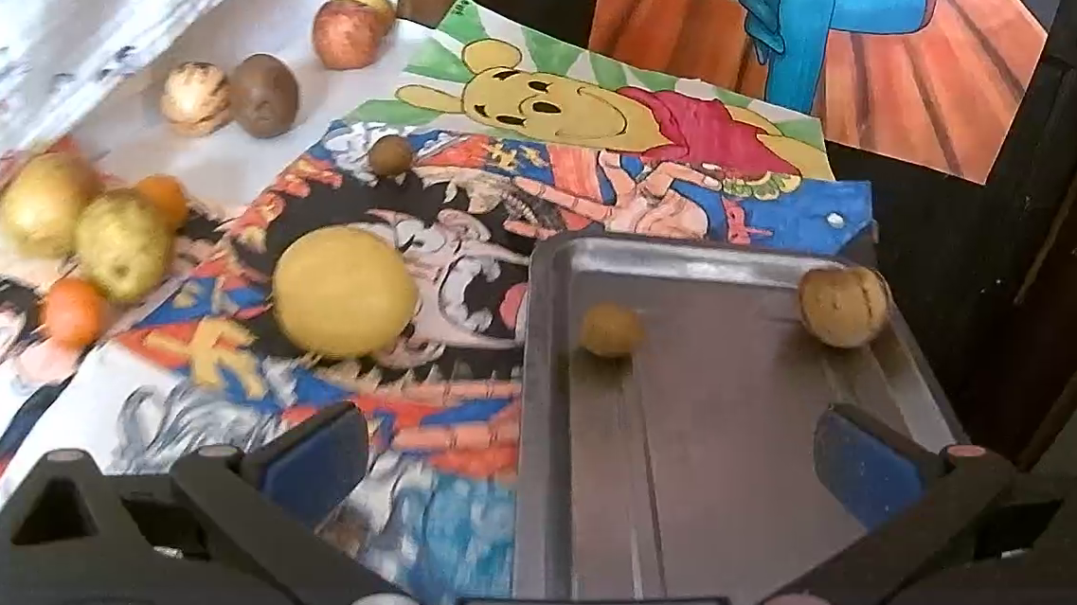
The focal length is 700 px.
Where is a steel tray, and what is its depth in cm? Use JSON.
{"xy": [681, 482], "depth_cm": 27.4}
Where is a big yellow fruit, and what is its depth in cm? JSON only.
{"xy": [345, 293], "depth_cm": 27.2}
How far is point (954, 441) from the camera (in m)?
0.288
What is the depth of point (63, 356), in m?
0.246
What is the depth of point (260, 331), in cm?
29.3
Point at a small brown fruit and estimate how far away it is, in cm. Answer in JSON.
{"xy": [610, 330], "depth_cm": 32.0}
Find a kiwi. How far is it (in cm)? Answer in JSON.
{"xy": [264, 94], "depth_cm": 41.8}
